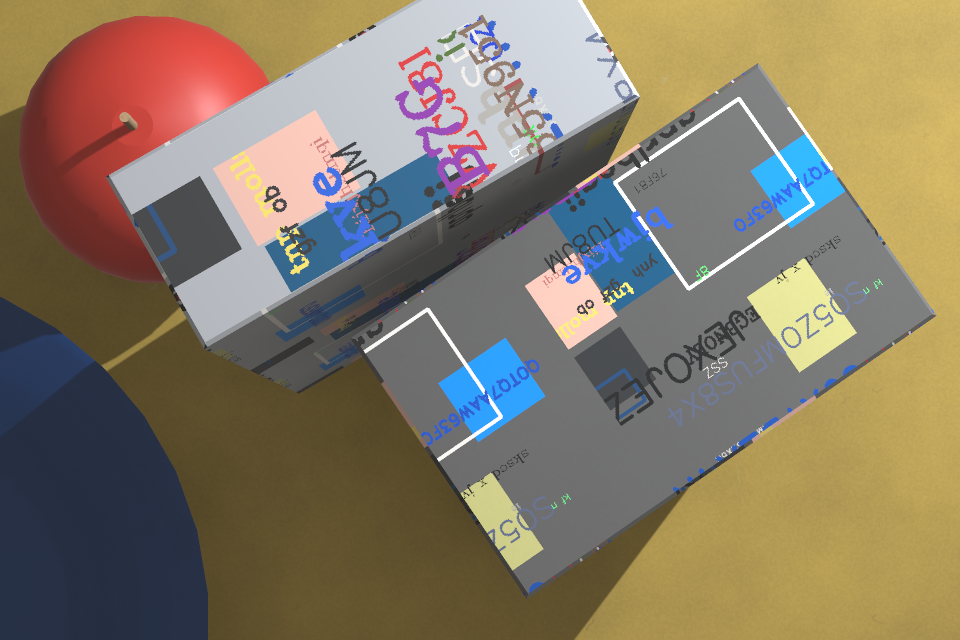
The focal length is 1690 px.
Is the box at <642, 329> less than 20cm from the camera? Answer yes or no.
no
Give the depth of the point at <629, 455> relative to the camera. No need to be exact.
I'd estimate 32cm.
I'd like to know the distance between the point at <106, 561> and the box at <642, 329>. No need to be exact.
Around 21cm, point to point.
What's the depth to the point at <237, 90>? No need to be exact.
Roughly 43cm from the viewpoint.
